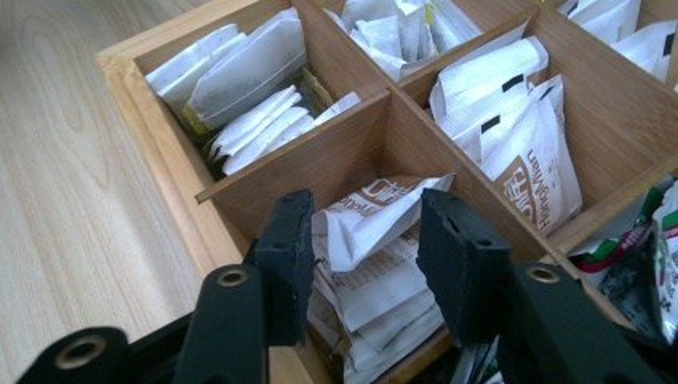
hey which is further back, the surface at (570, 176) or the surface at (413, 117)
The surface at (570, 176)
If I'm looking through this camera, how far away is the surface at (590, 176)? No need to be exact. Spell it out.
Fourteen centimetres
Next, the distance between the surface at (494, 181) and the surface at (279, 31). No need to be exact. Spell it out.
Ten centimetres
distance camera the surface at (494, 181)
No need to be exact. Spell it out.
Twelve centimetres
distance from camera to the surface at (662, 122)? No need to be exact. Spell it out.
Eleven centimetres
Check whether the distance from the camera to the surface at (507, 55) is below 6 centimetres. Reply YES or NO.
NO
